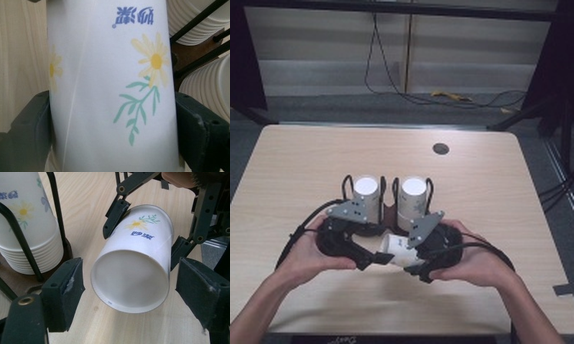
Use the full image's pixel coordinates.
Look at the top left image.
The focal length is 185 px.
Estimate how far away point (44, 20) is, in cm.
19.7
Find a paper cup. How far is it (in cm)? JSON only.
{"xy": [110, 95], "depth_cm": 5.4}
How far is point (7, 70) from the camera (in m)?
0.178
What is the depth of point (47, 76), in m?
0.183
